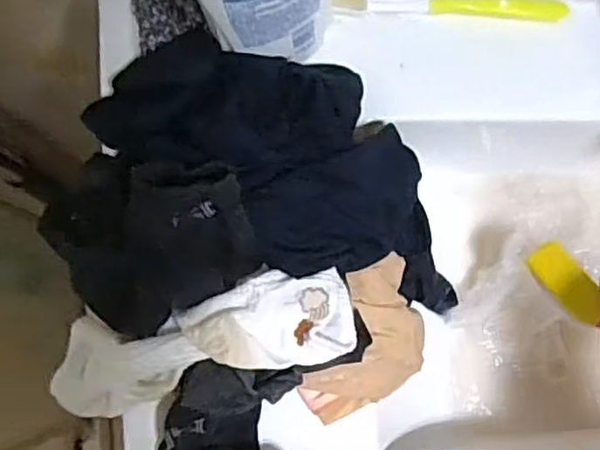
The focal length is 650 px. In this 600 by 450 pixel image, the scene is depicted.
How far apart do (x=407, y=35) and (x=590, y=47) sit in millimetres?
157

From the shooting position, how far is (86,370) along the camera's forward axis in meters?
0.439

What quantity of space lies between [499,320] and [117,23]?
0.379m

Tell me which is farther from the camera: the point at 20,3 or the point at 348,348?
the point at 20,3

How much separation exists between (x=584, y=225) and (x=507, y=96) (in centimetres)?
15.0

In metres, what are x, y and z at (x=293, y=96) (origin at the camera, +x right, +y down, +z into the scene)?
(-0.002, -0.084, 0.460)

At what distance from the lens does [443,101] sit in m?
0.571

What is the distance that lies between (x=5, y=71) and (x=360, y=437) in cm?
51.8

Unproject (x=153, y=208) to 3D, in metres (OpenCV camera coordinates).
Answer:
(-0.086, -0.008, 0.417)

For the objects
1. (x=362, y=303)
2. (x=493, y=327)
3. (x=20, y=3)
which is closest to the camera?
(x=362, y=303)

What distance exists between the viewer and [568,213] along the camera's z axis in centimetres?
61.5

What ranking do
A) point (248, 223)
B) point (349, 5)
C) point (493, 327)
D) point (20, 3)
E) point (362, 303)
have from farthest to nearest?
1. point (20, 3)
2. point (493, 327)
3. point (349, 5)
4. point (362, 303)
5. point (248, 223)

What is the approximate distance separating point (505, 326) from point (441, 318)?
59 mm

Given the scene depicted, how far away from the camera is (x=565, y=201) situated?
24.40 inches

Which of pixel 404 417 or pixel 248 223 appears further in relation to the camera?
pixel 404 417

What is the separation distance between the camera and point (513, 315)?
0.570m

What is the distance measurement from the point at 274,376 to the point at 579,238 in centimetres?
34.6

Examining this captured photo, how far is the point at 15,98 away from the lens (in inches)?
29.66

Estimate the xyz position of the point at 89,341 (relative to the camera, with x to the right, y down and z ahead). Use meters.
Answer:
(-0.132, 0.076, 0.439)

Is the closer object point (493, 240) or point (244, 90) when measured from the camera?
point (244, 90)

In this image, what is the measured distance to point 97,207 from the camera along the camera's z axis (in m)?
0.424

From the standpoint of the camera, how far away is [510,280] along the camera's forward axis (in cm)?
56.9

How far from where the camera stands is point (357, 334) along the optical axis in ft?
1.440
